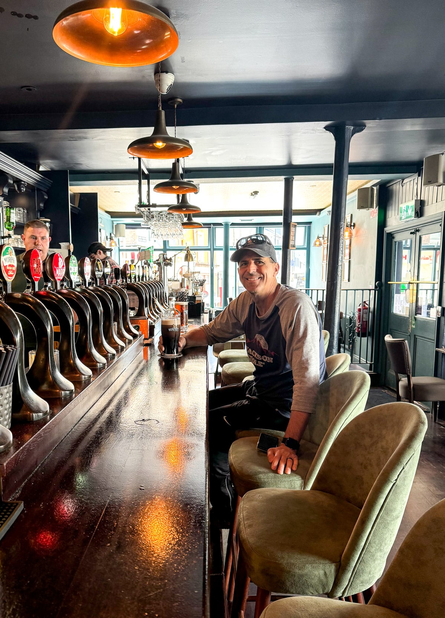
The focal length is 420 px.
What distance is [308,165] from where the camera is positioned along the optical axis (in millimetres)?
6340

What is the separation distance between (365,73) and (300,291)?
2.48m

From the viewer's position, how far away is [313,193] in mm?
8922

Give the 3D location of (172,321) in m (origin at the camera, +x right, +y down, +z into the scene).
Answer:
(-0.28, 0.07, 2.36)

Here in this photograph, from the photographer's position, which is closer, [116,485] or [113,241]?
[116,485]

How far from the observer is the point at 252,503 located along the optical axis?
1.33 metres

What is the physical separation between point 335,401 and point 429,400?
292cm

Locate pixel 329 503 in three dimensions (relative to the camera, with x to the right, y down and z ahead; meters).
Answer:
(0.34, 0.62, 1.34)

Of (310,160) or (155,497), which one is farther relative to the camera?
(310,160)

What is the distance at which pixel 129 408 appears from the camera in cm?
153

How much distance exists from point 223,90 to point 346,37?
1.24m

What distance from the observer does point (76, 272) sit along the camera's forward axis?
1.82 m

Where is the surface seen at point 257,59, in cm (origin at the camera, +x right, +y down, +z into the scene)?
(27, -194, 329)

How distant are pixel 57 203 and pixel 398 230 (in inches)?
206

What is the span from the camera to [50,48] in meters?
3.10

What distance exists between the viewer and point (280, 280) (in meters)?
7.33

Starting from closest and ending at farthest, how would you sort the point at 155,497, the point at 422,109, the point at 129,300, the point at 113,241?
1. the point at 155,497
2. the point at 129,300
3. the point at 422,109
4. the point at 113,241

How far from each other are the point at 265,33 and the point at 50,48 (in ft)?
5.15

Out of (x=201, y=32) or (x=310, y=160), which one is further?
(x=310, y=160)

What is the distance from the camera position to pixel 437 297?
206 inches

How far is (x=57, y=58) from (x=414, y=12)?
8.38 ft

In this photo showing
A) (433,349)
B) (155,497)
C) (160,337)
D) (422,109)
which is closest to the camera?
(155,497)

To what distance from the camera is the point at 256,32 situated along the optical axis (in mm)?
2898
